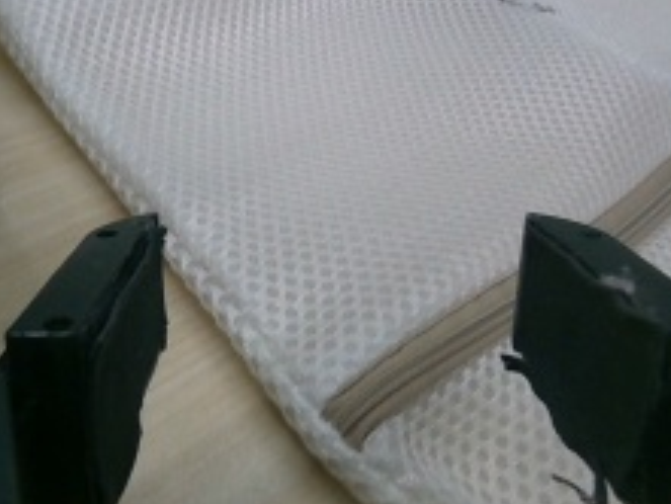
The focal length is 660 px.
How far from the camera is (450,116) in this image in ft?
0.715

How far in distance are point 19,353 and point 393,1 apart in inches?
8.82

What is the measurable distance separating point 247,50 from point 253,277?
101 mm

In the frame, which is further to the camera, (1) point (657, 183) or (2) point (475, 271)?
(1) point (657, 183)

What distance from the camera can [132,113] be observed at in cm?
19.2

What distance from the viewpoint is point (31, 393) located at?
0.067 meters

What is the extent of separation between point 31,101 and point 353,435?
134 millimetres

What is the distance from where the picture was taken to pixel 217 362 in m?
0.144

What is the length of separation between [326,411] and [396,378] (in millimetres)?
18

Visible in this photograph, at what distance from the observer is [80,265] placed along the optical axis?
81mm

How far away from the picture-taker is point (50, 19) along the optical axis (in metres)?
0.199

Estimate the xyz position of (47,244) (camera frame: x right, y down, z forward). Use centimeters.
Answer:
(-7.0, -0.2, 15.5)

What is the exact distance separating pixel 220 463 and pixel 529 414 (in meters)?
0.069

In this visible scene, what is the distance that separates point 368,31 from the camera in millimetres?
242

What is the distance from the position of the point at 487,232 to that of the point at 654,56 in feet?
0.485

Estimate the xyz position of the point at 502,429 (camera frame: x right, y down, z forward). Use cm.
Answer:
(3.6, 3.8, 14.7)

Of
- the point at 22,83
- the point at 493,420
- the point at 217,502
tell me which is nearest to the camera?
the point at 217,502

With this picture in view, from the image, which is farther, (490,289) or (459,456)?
(490,289)

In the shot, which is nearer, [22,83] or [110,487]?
[110,487]

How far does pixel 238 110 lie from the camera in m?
0.204

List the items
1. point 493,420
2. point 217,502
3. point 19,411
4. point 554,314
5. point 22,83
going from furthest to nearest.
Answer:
point 22,83, point 493,420, point 217,502, point 554,314, point 19,411

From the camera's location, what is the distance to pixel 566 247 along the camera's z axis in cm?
9.1

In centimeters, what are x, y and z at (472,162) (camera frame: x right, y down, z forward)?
(4.2, -2.8, 20.5)
